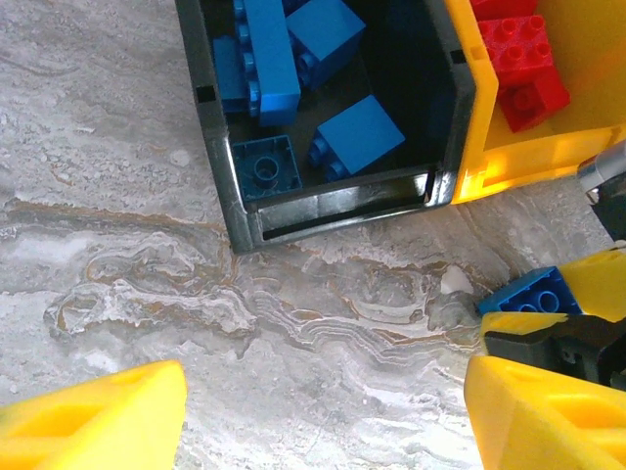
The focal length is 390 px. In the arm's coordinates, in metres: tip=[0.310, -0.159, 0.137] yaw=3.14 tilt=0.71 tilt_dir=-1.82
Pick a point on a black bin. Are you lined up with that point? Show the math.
Black bin: at (333, 201)
Spot straight below the gripper: (278, 352)
Offset right in the image ~ 0.022 m
Offset up in the image ~ 0.074 m
Image right, in the arm's axes = (cos(yaw), sin(yaw)) = (cos(3.14), sin(3.14)) = (-1.000, 0.002)
Image up, in the arm's axes = (-sin(yaw), cos(yaw)) = (-0.002, -1.000)
Move = offset right * image right + offset up * image up = 0.022 * (-1.000, 0.002) + 0.074 * (-0.002, -1.000) = (-0.022, -0.074) m
Target = tip + move = (0.310, -0.159) + (-0.022, -0.074) = (0.288, -0.233) m
Distance to move = sqrt((-0.022)**2 + (-0.074)**2) = 0.077 m
Lined up (within 0.02 m)? 0.077 >= 0.02, so no
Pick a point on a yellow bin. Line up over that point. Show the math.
Yellow bin: at (474, 147)
Spot straight below the gripper: (278, 352)
Offset right in the image ~ 0.090 m
Offset up in the image ~ 0.099 m
Image right, in the arm's axes = (cos(yaw), sin(yaw)) = (cos(3.14), sin(3.14)) = (-1.000, 0.002)
Image up, in the arm's axes = (-sin(yaw), cos(yaw)) = (-0.002, -1.000)
Move = offset right * image right + offset up * image up = 0.090 * (-1.000, 0.002) + 0.099 * (-0.002, -1.000) = (-0.090, -0.099) m
Target = tip + move = (0.310, -0.159) + (-0.090, -0.099) = (0.220, -0.258) m
Distance to move = sqrt((-0.090)**2 + (-0.099)**2) = 0.134 m
Already lined up (within 0.02 m)? 0.134 >= 0.02, so no
